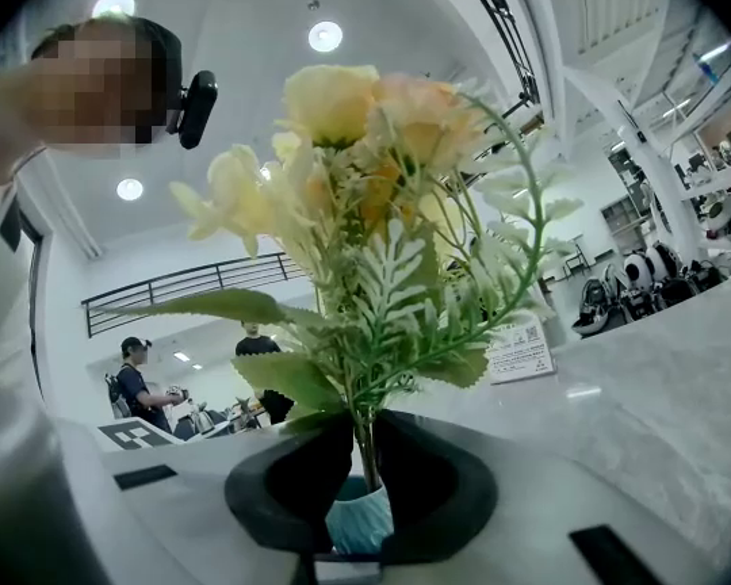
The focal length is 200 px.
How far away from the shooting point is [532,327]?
288 millimetres

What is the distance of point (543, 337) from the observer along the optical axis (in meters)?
0.270

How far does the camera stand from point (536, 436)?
0.160 meters

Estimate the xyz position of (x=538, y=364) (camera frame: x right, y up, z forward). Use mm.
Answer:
(290, -115, 268)

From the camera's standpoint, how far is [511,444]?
0.172 metres

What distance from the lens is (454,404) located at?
335mm

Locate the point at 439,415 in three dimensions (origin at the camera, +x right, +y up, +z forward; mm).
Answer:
(136, -222, 323)

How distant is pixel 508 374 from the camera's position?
305 mm

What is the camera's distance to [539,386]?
24.3cm

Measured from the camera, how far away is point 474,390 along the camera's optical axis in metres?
0.343

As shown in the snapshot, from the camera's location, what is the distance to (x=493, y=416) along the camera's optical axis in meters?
0.243
